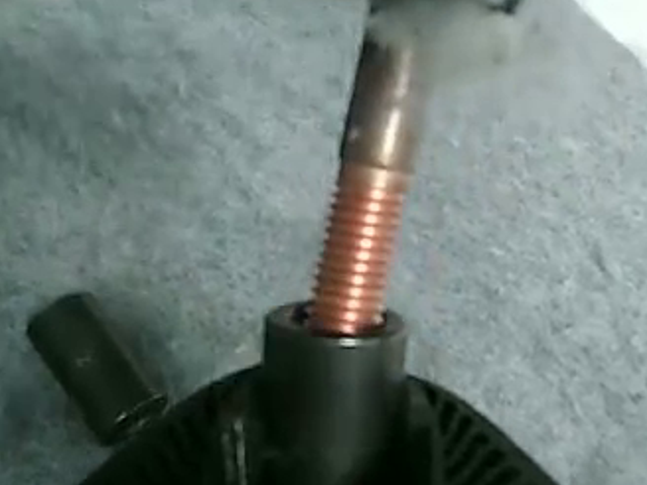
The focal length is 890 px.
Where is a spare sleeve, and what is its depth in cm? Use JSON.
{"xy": [93, 367], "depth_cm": 20.4}
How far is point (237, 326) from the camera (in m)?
0.24
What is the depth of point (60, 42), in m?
0.28
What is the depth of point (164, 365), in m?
0.23
